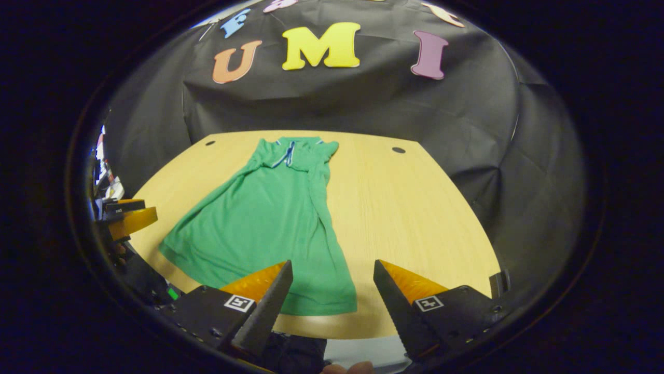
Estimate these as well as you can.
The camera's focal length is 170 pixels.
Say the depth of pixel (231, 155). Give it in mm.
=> About 505 mm.
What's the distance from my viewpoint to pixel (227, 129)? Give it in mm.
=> I'd estimate 772 mm.
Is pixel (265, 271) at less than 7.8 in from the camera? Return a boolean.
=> true
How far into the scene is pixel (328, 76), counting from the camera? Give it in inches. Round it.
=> 21 in, roughly.
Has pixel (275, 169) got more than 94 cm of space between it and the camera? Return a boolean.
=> false
